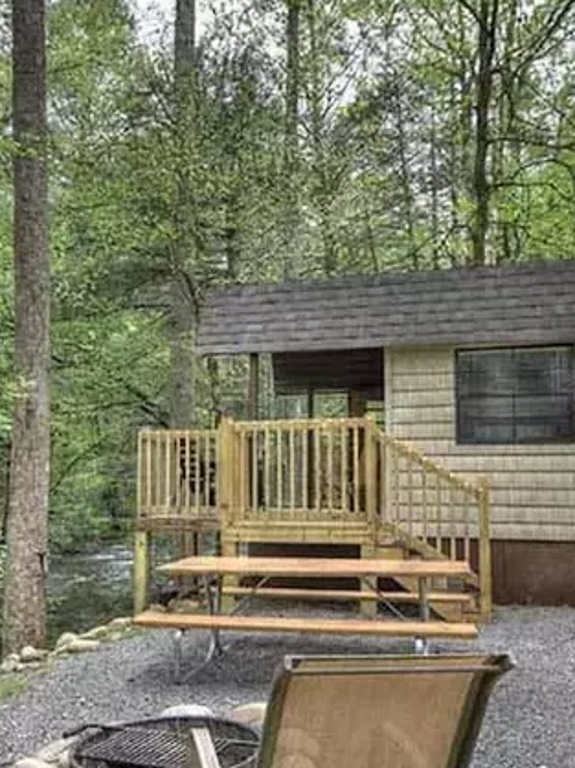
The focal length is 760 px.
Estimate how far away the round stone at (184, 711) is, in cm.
387.3
